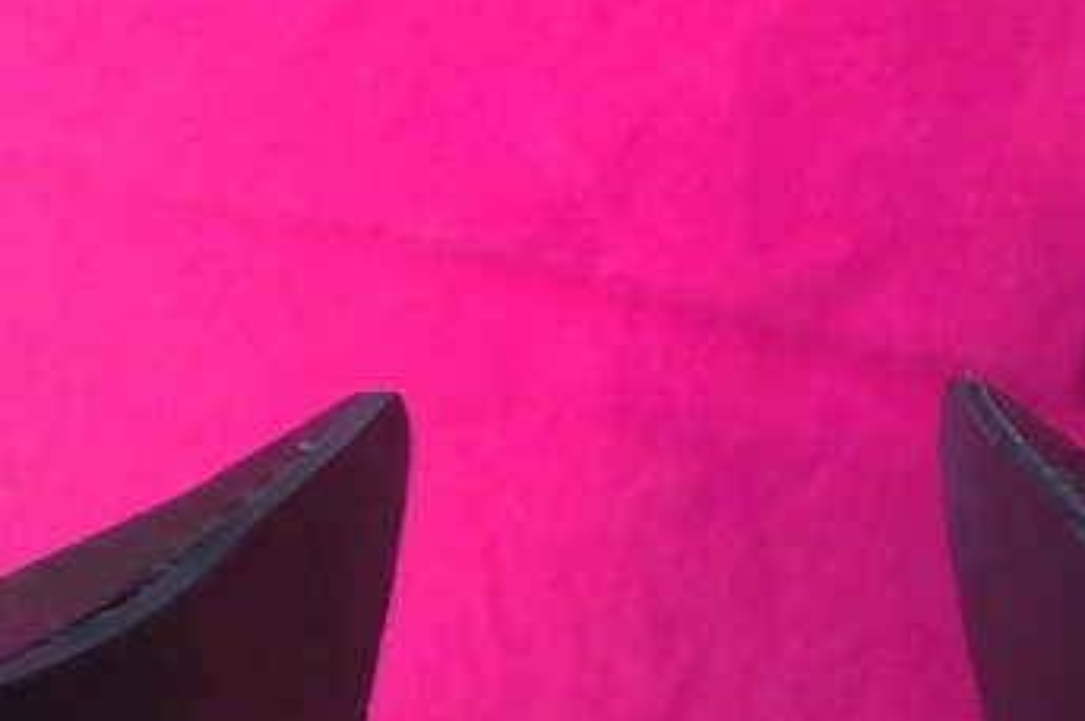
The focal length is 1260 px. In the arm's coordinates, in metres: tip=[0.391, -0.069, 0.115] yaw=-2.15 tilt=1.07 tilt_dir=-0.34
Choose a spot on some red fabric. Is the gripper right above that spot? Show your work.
Red fabric: pixel (650, 156)
Where the gripper would land: (873, 420)
Error right in the picture ≈ -0.041 m
Error up in the picture ≈ 0.052 m
Picture right, in the arm's axes = (cos(yaw), sin(yaw)) = (cos(-2.15), sin(-2.15)) = (-0.547, -0.837)
Picture up, in the arm's axes = (-sin(yaw), cos(yaw)) = (0.837, -0.547)
Move = error right × picture right + error up × picture up = -0.041 × (-0.547, -0.837) + 0.052 × (0.837, -0.547) = (0.066, 0.006) m
Target = tip + move = (0.391, -0.069) + (0.066, 0.006) = (0.457, -0.063) m
Distance to move = √(0.066² + 0.006²) = 0.066 m
Lined up (within 0.02 m)? 0.066 ≥ 0.02, so no
